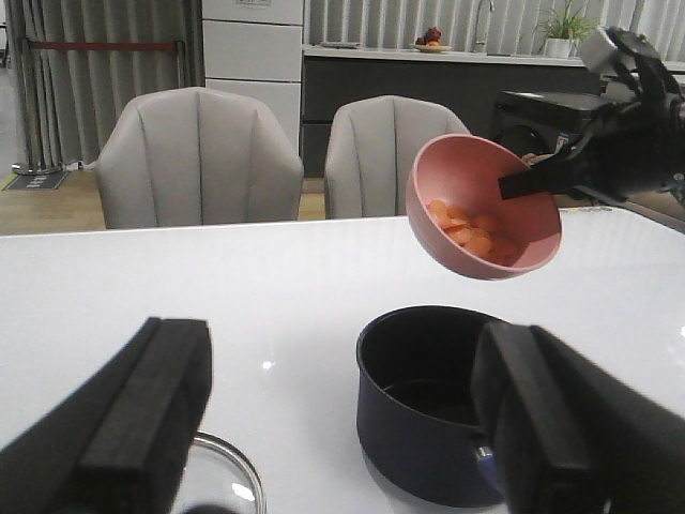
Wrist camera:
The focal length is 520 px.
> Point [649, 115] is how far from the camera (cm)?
I'd say 36.9cm.
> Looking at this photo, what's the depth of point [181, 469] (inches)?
Estimated at 3.4in.
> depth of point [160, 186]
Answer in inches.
It's roughly 51.2in from the lens.
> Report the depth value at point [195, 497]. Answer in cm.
It's about 39.9cm away.
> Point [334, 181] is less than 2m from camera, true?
yep
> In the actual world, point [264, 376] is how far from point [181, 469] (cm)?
Around 46.9cm, point to point.
